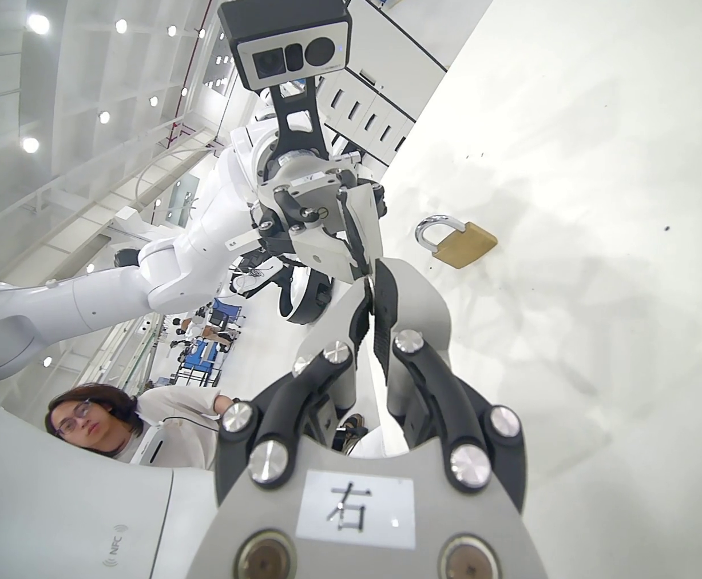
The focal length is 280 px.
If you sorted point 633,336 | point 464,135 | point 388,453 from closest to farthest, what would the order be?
1. point 633,336
2. point 388,453
3. point 464,135

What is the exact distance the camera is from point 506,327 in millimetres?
195

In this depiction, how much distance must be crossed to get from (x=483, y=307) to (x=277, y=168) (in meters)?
0.206

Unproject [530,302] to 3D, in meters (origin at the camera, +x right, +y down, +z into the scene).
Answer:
(0.123, 0.009, 0.183)

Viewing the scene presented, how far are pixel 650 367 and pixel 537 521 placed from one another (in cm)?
9.9

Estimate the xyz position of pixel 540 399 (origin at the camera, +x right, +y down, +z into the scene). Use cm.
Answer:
(11.3, 6.6, 16.0)

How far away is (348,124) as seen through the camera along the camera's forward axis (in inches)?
74.84

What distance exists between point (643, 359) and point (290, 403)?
16.5 centimetres

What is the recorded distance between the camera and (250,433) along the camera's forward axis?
69 mm

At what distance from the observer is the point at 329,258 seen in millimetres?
166

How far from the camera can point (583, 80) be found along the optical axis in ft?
0.620

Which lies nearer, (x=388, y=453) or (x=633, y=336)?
(x=633, y=336)

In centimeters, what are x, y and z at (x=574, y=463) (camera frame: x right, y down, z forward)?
(11.5, 9.1, 13.4)

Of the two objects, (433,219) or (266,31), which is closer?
(266,31)

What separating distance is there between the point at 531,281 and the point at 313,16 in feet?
0.689

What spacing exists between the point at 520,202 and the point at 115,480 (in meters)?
0.521

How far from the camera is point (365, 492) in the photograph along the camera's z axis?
5.5cm

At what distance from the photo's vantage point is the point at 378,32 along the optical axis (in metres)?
1.582

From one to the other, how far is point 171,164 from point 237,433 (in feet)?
21.316

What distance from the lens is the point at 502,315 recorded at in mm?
201

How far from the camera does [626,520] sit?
0.107 m

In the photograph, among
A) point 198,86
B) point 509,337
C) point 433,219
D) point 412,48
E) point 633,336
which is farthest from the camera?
point 198,86

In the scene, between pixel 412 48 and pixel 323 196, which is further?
pixel 412 48
